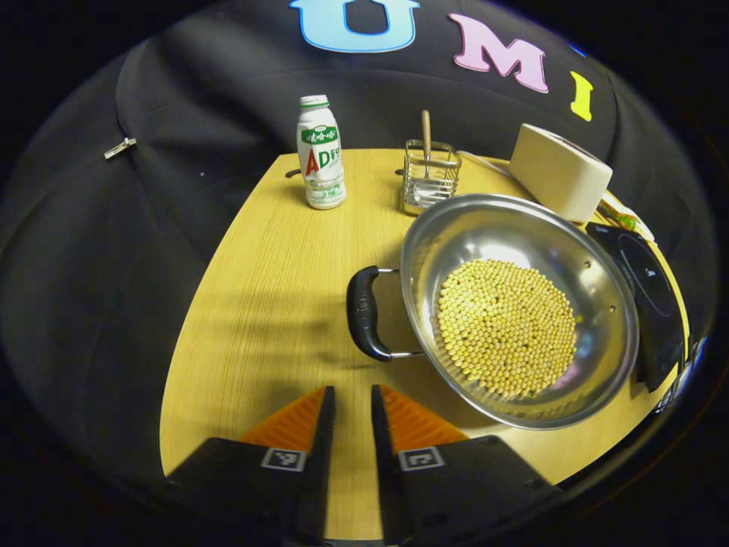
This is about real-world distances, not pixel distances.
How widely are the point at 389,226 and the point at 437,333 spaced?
177 millimetres

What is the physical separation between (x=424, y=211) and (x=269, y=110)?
53.8cm

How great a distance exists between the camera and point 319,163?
0.29 metres

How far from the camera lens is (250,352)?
196 mm

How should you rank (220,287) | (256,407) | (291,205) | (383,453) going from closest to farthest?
(383,453) → (256,407) → (220,287) → (291,205)

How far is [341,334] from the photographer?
21.5cm

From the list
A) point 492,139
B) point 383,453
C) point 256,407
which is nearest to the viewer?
point 383,453

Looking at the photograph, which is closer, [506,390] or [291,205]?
[506,390]

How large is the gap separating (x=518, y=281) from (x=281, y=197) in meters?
0.38

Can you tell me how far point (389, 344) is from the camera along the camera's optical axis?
8.21 inches

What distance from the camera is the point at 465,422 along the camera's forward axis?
155 millimetres

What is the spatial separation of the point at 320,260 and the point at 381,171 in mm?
290

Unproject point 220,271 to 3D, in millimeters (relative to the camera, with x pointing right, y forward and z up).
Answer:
(-176, 261, 4)

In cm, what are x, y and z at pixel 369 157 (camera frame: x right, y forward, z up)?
(1.5, 50.5, 30.4)

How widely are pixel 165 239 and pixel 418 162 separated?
2.097ft

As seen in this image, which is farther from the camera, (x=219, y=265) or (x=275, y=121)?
(x=275, y=121)

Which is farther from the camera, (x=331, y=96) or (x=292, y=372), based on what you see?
(x=331, y=96)

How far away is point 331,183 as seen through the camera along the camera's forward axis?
31.9cm

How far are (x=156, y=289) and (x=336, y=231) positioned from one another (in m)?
0.54

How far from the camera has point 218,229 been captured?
25.50 inches

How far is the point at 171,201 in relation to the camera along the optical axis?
1.583 feet

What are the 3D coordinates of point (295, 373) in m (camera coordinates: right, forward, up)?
(-0.059, 0.186, -0.097)

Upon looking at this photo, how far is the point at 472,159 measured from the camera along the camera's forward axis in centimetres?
52.4
